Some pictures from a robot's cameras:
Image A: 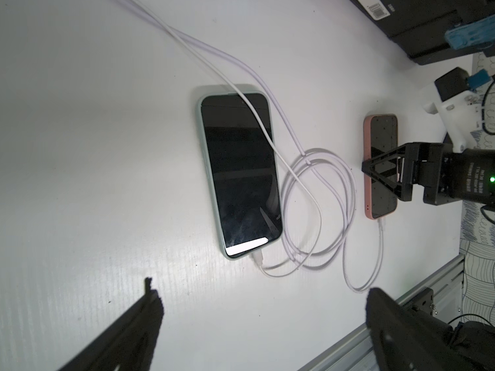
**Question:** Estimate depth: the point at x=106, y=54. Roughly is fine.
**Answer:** 162 millimetres

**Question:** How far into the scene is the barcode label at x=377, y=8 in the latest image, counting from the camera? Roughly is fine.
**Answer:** 253 millimetres

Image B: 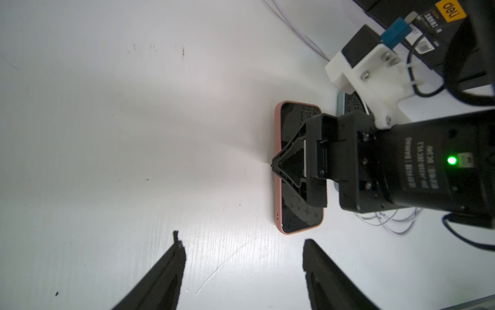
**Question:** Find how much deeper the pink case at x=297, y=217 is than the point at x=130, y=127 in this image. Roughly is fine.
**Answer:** 36 millimetres

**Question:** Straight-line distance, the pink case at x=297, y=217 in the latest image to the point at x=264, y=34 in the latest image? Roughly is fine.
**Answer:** 223 millimetres

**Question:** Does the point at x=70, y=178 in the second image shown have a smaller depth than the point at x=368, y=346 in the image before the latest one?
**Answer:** Yep

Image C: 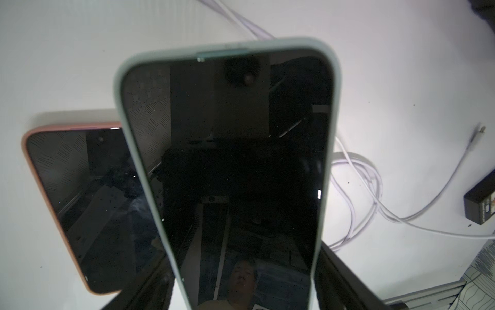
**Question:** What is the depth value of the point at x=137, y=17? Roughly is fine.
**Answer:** 108 millimetres

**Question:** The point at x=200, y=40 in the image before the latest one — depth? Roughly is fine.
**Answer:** 203 millimetres

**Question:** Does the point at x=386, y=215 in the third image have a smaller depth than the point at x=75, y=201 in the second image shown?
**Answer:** Nope

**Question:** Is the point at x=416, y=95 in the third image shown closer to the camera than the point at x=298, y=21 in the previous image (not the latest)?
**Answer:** Yep

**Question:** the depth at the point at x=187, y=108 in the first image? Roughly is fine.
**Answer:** 189 millimetres

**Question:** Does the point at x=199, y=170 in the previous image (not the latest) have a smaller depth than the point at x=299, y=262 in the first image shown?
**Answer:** Yep

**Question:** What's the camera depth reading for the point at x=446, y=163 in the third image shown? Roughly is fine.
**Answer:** 232 millimetres

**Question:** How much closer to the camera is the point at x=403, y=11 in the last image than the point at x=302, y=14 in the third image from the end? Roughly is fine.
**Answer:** 77 millimetres

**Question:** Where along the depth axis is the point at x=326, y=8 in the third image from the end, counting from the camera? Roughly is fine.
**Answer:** 238 millimetres

